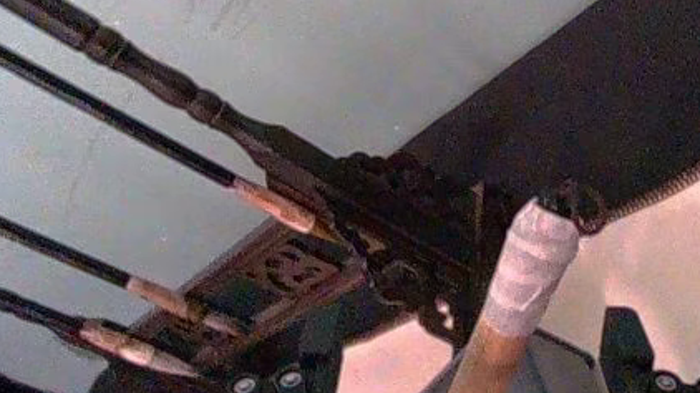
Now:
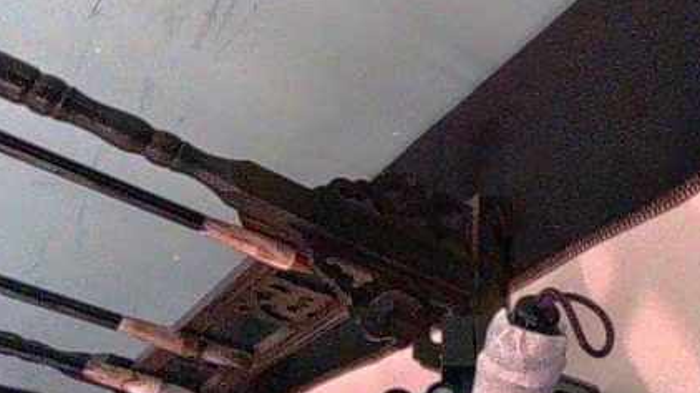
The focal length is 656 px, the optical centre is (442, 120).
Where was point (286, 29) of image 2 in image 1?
[304, 17]
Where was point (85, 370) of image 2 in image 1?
[81, 331]
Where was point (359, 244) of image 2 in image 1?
[375, 214]
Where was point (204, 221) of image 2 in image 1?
[235, 179]
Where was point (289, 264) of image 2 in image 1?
[309, 227]
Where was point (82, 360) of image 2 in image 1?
[77, 321]
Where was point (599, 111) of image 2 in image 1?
[601, 111]
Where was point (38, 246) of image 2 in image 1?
[26, 218]
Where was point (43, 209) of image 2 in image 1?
[37, 180]
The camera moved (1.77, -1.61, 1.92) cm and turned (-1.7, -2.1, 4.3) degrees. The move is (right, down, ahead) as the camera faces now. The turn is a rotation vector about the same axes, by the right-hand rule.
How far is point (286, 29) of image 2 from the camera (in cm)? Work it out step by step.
Same point in image 1: (304, 17)
Lens distortion: small
Corrected for the turn = (304, 17) rotated by (1.7, 2.1, -4.3) degrees = (320, 8)
Shift in x = 320 − 286 = 34 px
Pixels from centre = 320 − 442 = -122 px
Depth = (focal length × move right − pixels from centre × move ahead) ÷ shift = (656 × 1.77 − (-122) × 1.92) ÷ 34 = (1161.12 − (-234.24)) ÷ 34 = 1395.36 ÷ 34 = 41.0 cm
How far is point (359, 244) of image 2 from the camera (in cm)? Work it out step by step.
Same point in image 1: (375, 214)
Lens distortion: small
Corrected for the turn = (375, 214) rotated by (1.7, 2.1, -4.3) degrees = (406, 198)
Shift in x = 406 − 359 = 47 px
Pixels from centre = 406 − 442 = -36 px
Depth = (focal length × move right − pixels from centre × move ahead) ÷ shift = (656 × 1.77 − (-36) × 1.92) ÷ 47 = (1161.12 − (-69.12)) ÷ 47 = 1230.24 ÷ 47 = 26.2 cm
